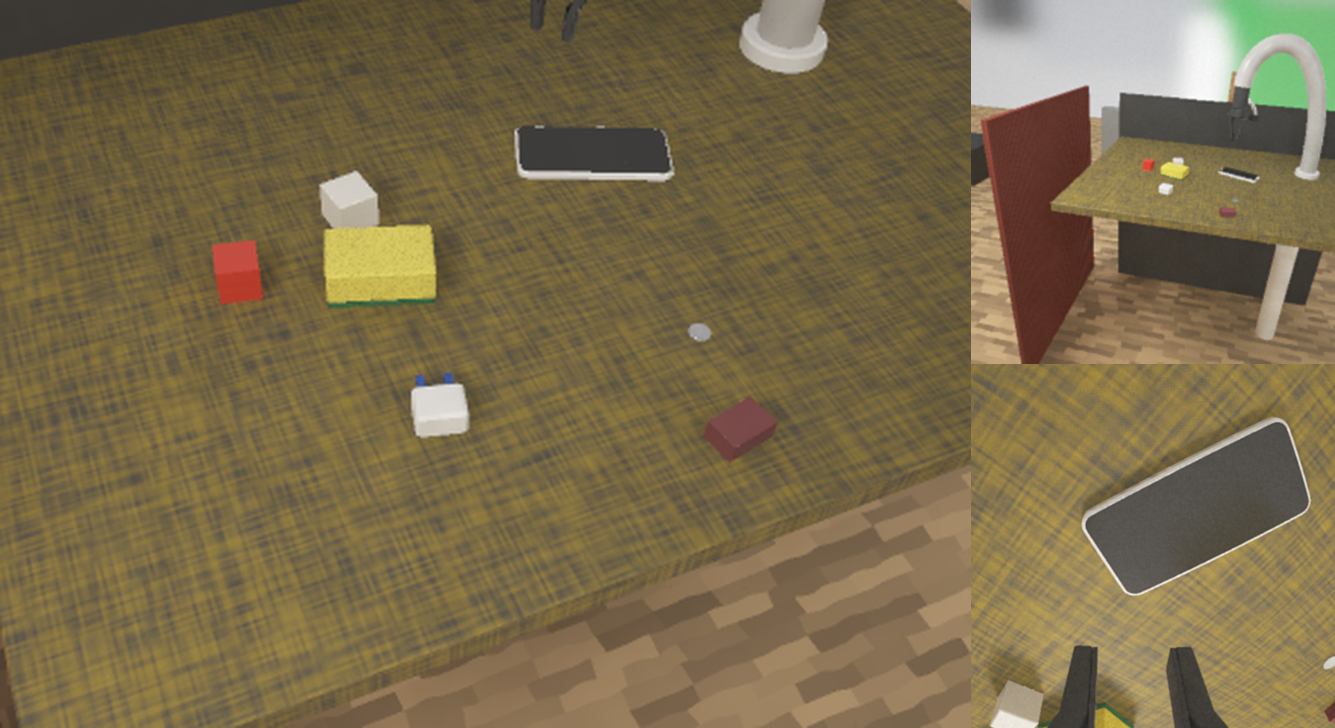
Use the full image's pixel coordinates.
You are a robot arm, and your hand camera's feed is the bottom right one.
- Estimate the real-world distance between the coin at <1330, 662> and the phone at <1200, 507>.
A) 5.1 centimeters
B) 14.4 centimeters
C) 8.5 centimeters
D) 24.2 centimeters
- D
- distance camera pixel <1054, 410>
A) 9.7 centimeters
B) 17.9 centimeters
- B
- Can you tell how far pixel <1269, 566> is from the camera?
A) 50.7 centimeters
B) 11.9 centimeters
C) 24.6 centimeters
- C
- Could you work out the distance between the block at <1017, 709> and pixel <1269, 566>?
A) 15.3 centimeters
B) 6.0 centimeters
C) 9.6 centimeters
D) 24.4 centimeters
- D
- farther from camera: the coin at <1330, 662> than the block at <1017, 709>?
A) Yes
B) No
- A
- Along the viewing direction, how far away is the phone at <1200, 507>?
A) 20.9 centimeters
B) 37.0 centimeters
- A
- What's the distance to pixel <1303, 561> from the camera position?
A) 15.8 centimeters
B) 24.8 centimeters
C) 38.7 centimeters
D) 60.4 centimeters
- B
